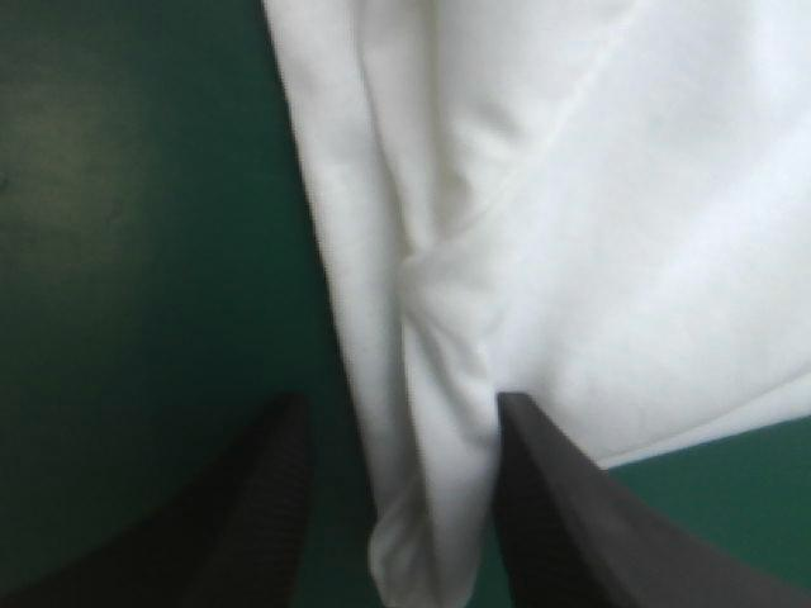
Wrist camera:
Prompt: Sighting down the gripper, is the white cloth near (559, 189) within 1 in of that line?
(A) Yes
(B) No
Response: (B) No

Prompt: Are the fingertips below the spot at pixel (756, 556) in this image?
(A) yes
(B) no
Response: (B) no

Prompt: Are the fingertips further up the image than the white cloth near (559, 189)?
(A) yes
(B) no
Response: (B) no

